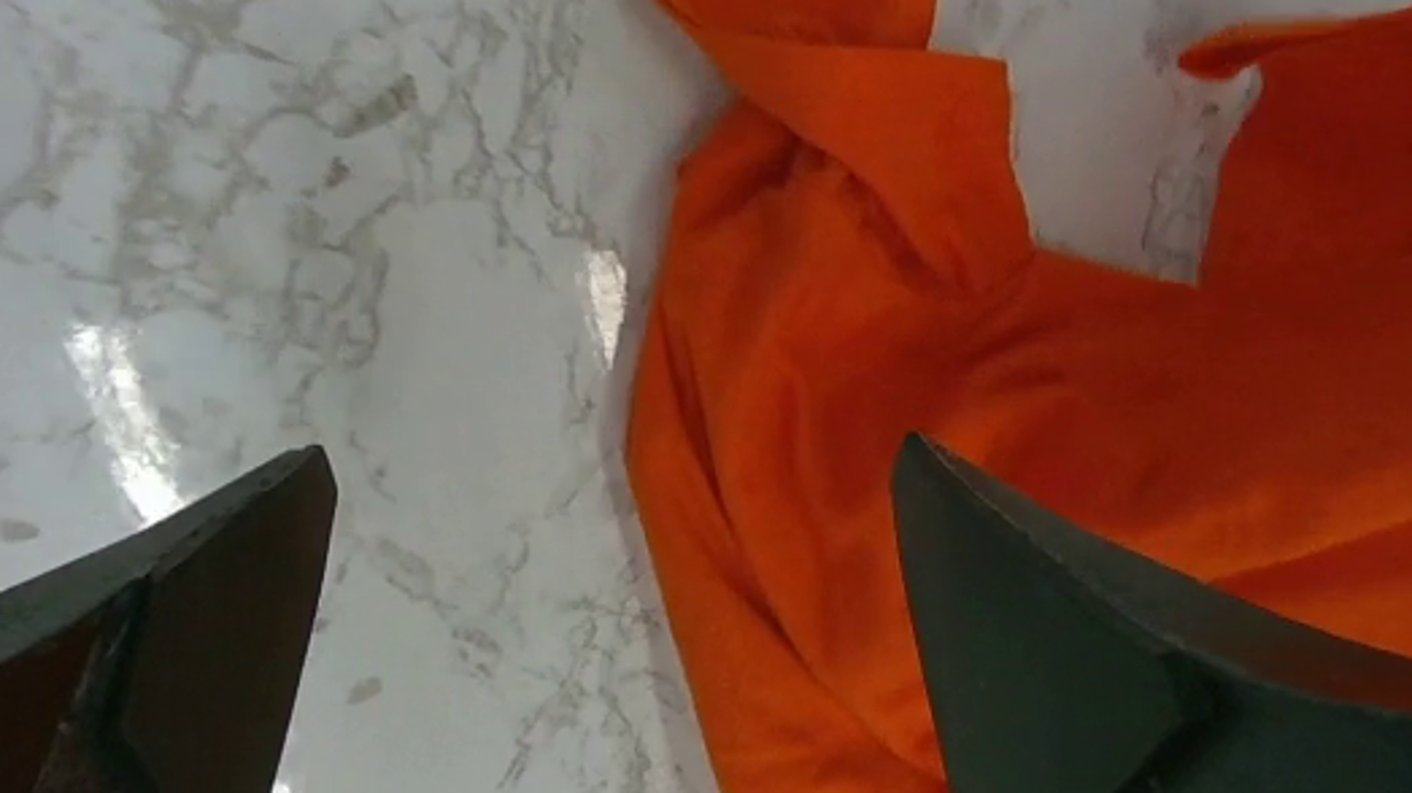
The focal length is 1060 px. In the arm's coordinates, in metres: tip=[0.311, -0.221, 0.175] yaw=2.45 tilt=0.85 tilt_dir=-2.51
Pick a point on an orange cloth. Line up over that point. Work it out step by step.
Orange cloth: pixel (759, 403)
Going straight down, the gripper lands at: (460, 374)
Error right in the image ≈ 0.077 m
Error up in the image ≈ -0.007 m
Image right, in the arm's axes = (cos(yaw), sin(yaw)) = (cos(2.45), sin(2.45)) = (-0.770, 0.638)
Image up, in the arm's axes = (-sin(yaw), cos(yaw)) = (-0.638, -0.770)
Move = error right × image right + error up × image up = 0.077 × (-0.770, 0.638) + (-0.007) × (-0.638, -0.770) = (-0.055, 0.055) m
Target = tip + move = (0.311, -0.221) + (-0.055, 0.055) = (0.256, -0.166) m
Length of the move = √((-0.055)² + 0.055²) = 0.078 m
Lined up already (within 0.02 m)? 0.078 ≥ 0.02, so no
